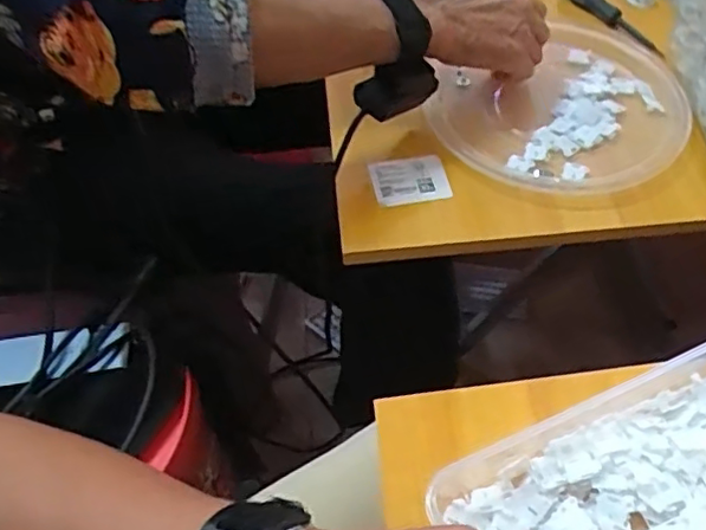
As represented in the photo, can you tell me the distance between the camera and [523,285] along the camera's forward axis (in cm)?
89.8

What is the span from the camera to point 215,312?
743 mm

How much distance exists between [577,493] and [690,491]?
0.211 ft

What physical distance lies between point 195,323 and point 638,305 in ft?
1.90

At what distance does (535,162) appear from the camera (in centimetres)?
54.6

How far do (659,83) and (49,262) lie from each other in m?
0.59

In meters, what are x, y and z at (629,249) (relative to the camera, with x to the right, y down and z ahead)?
(0.367, -0.022, 0.848)

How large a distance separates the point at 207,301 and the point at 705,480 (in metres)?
0.52

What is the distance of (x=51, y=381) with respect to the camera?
56.8cm

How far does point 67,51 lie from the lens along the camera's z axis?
1.347ft

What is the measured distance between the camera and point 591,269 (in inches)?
34.67

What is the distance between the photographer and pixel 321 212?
25.75 inches

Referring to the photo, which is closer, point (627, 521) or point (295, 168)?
point (627, 521)

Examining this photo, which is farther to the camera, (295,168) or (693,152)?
(295,168)

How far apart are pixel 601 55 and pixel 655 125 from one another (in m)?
0.11

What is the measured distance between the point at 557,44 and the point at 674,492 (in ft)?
1.48

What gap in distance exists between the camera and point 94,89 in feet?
1.39

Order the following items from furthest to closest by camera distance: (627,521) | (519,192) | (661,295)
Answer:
(661,295)
(519,192)
(627,521)

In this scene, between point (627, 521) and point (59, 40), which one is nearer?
point (627, 521)

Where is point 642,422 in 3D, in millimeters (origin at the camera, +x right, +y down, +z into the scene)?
(171, 94, 372)

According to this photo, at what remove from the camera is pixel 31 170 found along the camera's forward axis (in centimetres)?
62.7

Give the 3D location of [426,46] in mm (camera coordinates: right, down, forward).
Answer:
(59, -164, 520)

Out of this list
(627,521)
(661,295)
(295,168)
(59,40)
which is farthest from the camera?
(661,295)
